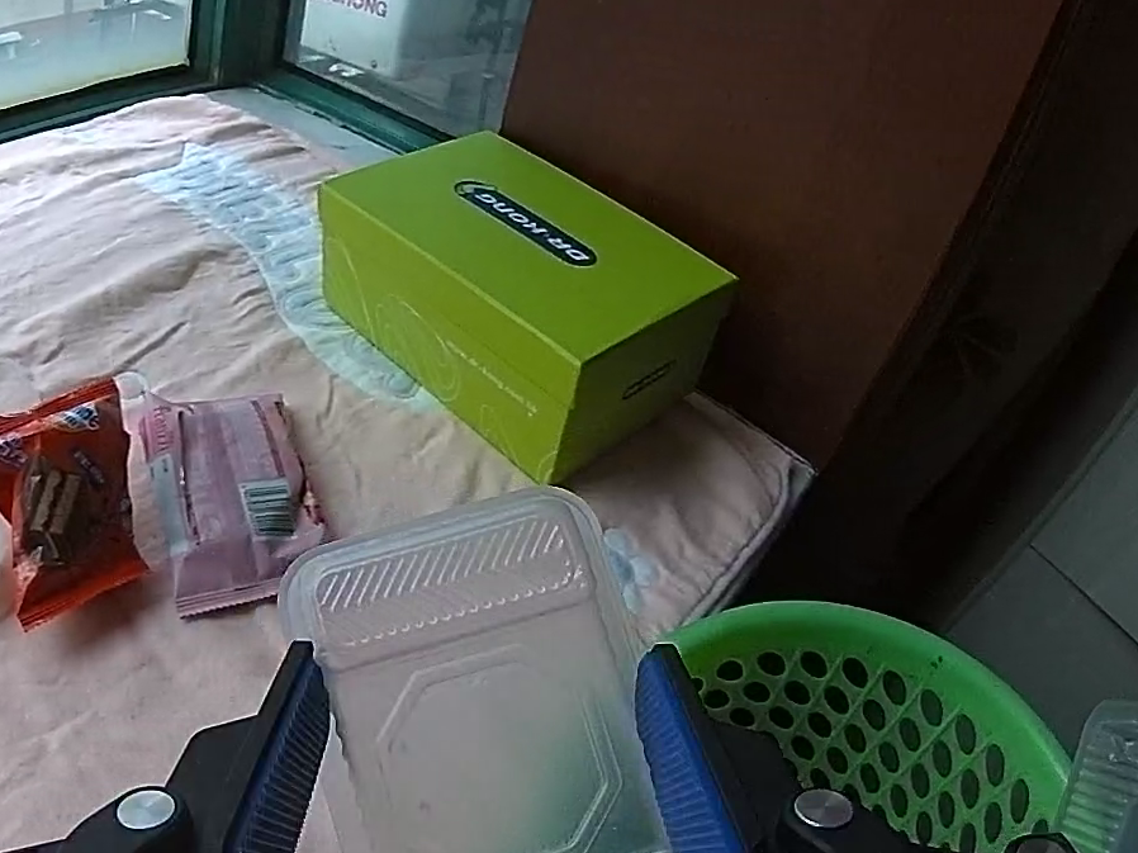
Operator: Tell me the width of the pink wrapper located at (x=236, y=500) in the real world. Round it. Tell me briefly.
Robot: Close to 7 centimeters.
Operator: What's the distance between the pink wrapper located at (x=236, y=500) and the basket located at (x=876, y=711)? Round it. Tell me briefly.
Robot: The distance is about 32 centimeters.
